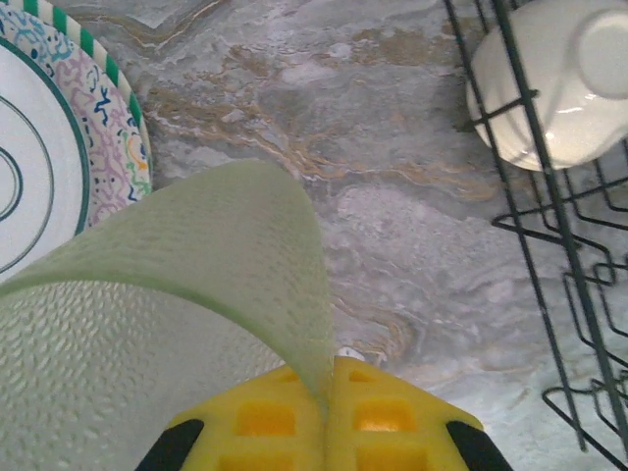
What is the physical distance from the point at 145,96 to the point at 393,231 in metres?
0.209

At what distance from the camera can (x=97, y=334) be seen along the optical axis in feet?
0.351

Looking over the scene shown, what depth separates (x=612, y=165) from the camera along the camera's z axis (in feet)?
1.014

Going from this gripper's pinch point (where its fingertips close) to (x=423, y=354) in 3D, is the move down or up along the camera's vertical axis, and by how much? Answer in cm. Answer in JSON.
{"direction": "down", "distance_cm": 6.0}

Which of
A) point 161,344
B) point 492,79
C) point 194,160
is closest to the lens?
point 161,344

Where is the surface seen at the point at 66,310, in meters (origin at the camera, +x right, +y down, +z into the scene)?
(-0.067, 0.020, 0.101)

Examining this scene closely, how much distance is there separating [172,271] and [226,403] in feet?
0.084

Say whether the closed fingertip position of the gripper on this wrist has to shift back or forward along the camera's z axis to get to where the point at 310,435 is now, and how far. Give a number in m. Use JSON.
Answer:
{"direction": "back", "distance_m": 0.034}

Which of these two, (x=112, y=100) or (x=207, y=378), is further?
(x=112, y=100)

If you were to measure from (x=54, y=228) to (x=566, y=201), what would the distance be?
377mm

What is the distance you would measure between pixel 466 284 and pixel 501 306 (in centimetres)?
3.6

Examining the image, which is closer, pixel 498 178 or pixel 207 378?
pixel 207 378

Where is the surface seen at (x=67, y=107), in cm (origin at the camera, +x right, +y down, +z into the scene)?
(-15.6, -8.0, 23.7)

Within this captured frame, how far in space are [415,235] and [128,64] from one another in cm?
24.7

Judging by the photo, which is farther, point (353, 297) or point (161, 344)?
point (353, 297)

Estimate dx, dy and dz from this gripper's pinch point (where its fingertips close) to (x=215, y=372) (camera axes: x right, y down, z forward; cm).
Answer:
(-3.4, 0.7, 2.7)

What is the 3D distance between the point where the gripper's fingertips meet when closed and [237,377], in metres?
0.035

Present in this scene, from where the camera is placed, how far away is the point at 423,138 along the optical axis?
0.972ft

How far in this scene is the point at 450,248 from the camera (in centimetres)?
30.3

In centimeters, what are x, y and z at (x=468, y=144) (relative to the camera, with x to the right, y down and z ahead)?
(11.7, -7.1, 29.9)

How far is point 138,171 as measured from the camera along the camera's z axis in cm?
26.0

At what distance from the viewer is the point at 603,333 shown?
1.045ft

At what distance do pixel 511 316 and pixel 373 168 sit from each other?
0.165 meters

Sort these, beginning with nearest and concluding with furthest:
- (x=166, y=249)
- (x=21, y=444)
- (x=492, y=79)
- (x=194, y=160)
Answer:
(x=166, y=249), (x=21, y=444), (x=492, y=79), (x=194, y=160)

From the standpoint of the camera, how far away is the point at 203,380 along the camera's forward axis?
119mm

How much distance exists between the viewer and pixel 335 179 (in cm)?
29.2

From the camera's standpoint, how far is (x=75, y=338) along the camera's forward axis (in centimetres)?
10.2
